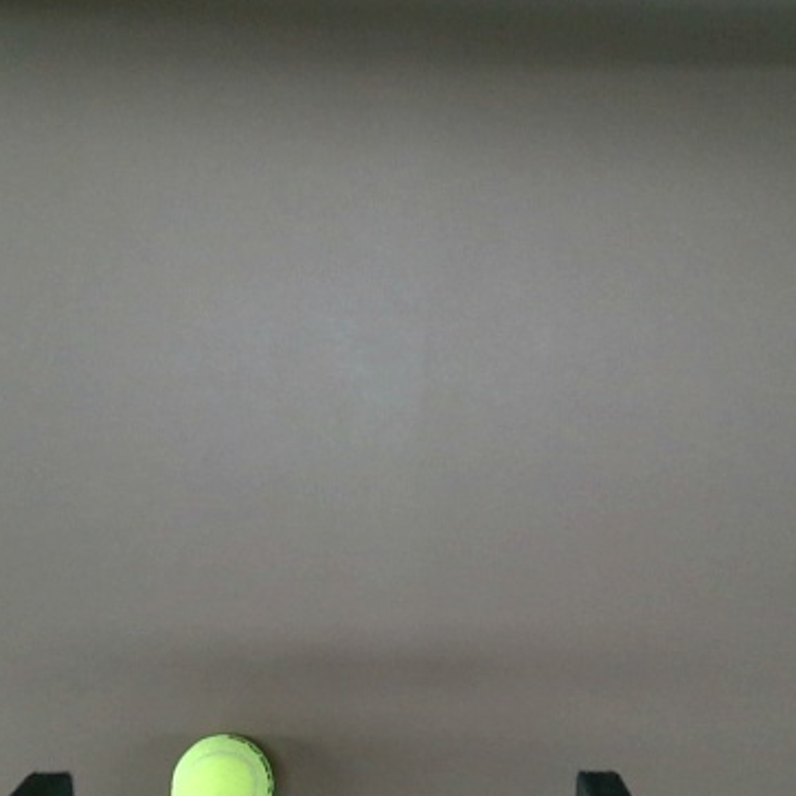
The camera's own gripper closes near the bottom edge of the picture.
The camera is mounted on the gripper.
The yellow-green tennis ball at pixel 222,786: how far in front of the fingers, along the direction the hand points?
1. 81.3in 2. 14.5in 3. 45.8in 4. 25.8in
2
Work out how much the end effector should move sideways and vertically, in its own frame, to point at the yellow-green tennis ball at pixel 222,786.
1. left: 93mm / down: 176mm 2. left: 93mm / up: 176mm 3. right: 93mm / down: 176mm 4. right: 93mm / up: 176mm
1
